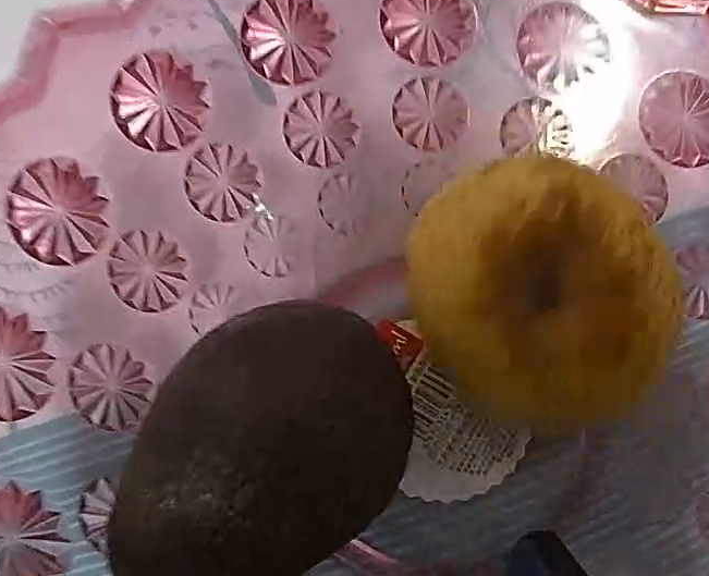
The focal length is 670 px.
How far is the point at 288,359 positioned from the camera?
0.132 metres

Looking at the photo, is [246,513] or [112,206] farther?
[112,206]

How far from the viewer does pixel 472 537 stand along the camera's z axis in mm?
169

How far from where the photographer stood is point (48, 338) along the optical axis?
15.1 cm

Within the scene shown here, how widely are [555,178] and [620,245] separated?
21mm

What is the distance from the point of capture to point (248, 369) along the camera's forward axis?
0.131m

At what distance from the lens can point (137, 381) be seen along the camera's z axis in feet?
0.541

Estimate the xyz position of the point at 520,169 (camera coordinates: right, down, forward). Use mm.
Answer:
(38, -27, 148)

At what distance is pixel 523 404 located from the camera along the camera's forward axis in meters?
0.144

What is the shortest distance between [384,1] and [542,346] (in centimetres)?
11.4

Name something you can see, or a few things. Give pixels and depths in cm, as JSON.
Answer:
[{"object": "pink tray", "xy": [50, 52], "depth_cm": 15.6}]

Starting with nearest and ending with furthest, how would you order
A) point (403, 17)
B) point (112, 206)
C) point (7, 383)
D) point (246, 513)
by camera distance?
1. point (246, 513)
2. point (7, 383)
3. point (112, 206)
4. point (403, 17)

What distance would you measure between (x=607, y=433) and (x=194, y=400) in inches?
4.69

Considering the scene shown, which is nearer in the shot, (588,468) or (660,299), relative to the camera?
(660,299)

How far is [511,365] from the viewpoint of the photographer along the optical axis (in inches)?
5.64

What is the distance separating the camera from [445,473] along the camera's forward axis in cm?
17.4

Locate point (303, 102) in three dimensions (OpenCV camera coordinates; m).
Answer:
(-0.014, -0.055, 0.194)

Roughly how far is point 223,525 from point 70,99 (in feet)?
0.379
